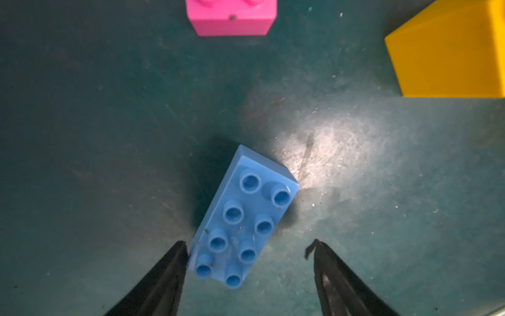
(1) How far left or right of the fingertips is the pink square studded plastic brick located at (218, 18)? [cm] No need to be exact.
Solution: left by 1 cm
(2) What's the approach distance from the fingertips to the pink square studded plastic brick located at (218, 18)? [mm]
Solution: 16 mm
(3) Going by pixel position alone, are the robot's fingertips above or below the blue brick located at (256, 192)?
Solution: below
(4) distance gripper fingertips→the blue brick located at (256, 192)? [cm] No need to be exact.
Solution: 4 cm
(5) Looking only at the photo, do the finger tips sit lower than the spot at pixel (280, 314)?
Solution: no
